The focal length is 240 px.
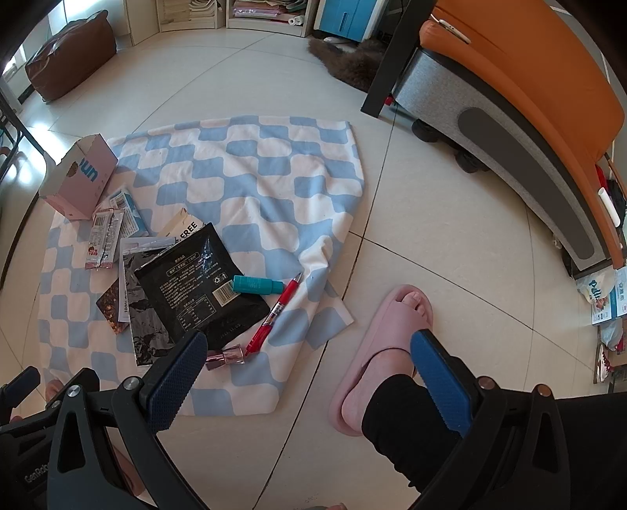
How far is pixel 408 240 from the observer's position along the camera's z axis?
410mm

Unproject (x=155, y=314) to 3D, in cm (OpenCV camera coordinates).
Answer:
(-22.5, 7.5, 30.0)

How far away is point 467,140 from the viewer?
42.7cm

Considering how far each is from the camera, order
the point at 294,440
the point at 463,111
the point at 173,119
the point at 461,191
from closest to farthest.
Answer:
1. the point at 294,440
2. the point at 463,111
3. the point at 173,119
4. the point at 461,191

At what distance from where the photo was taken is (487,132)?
37.4 centimetres

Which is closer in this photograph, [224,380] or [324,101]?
[224,380]

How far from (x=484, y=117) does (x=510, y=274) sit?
377 millimetres

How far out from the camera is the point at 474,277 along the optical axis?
0.414 metres

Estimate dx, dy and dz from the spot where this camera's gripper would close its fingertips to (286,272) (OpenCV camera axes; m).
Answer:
(-0.033, -0.023, 0.221)

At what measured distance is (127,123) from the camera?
40.3cm

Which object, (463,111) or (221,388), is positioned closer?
(221,388)

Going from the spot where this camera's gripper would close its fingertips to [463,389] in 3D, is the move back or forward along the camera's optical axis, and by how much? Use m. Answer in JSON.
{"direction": "back", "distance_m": 0.070}

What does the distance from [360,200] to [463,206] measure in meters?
0.279

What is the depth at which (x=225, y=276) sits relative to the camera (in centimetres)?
33.7

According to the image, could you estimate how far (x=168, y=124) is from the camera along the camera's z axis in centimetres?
41.5

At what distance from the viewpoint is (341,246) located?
13.76 inches

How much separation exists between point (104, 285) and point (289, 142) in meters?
0.435

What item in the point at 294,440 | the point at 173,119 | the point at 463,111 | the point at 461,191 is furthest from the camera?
the point at 461,191

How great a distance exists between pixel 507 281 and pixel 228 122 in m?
0.740

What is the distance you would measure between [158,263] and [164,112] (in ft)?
1.314

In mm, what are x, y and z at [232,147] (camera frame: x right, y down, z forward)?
(-146, -226, 414)

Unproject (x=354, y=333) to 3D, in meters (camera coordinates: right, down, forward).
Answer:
(0.069, 0.104, 0.345)

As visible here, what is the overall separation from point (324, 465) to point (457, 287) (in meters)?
0.393

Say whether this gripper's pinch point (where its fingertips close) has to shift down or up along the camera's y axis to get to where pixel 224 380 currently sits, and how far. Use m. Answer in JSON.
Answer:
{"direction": "down", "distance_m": 0.126}

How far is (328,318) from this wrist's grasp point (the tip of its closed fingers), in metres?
0.220

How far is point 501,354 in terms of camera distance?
0.372 meters

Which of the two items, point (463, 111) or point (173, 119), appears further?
point (173, 119)
